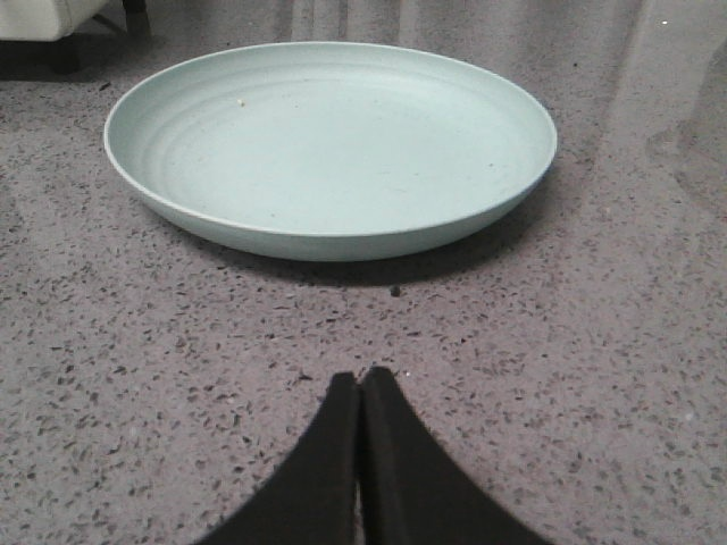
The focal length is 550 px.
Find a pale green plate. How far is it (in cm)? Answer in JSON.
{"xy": [309, 150], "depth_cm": 28.0}
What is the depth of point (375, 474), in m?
0.08
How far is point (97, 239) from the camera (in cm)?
22.2
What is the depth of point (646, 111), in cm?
34.3
